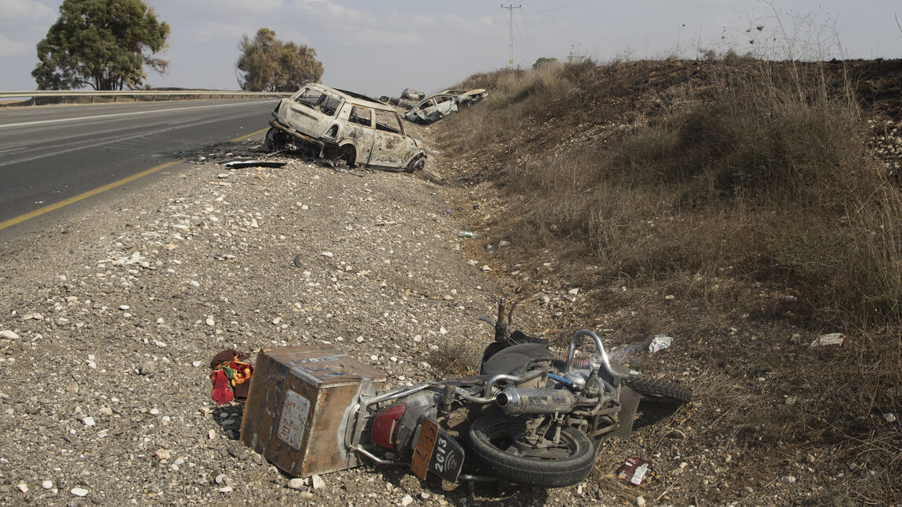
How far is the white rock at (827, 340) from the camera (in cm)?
406.6
